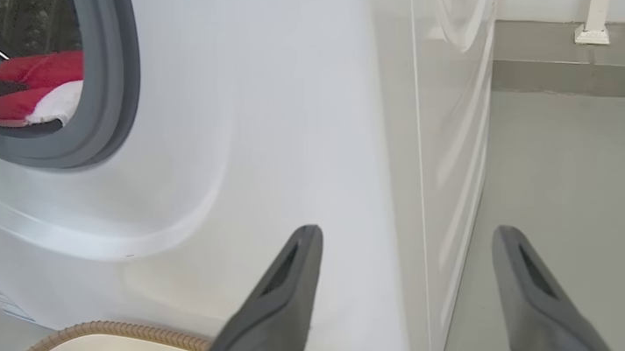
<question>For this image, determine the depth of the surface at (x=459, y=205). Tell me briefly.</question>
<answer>The camera sees the surface at (x=459, y=205) at a depth of 397 mm.</answer>
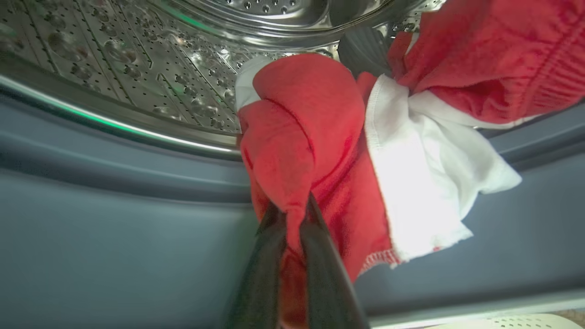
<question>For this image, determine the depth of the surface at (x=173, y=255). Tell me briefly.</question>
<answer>The camera sees the surface at (x=173, y=255) at a depth of 101 mm.</answer>
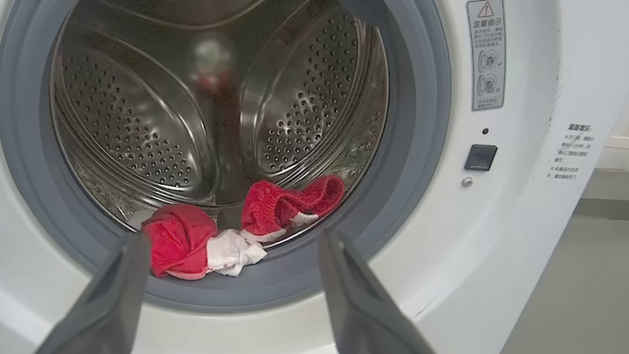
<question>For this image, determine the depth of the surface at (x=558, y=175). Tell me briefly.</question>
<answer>The camera sees the surface at (x=558, y=175) at a depth of 371 mm.</answer>
